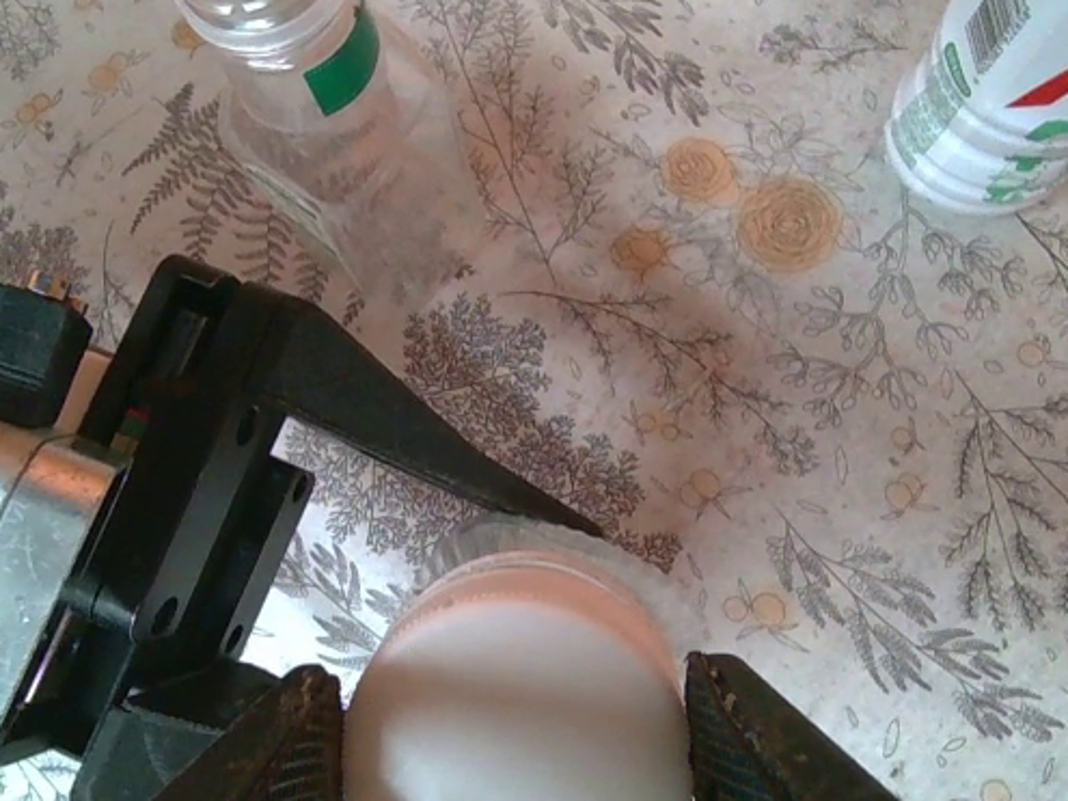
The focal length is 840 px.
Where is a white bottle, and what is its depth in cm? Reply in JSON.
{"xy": [1062, 24], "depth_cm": 21.4}
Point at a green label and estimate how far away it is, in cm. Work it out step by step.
Location: (337, 78)
Edges: (317, 102), (377, 26)
Size in pixels = sqrt((377 - 317)**2 + (102 - 26)**2) = 97 px
Actual size ~ 2.5 cm
Distance = focal length * actual size / size in pixels = 840 * 2.5 / 97 = 21.6 cm
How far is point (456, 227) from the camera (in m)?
0.33
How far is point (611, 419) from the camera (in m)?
0.31
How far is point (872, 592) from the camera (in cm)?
28.3
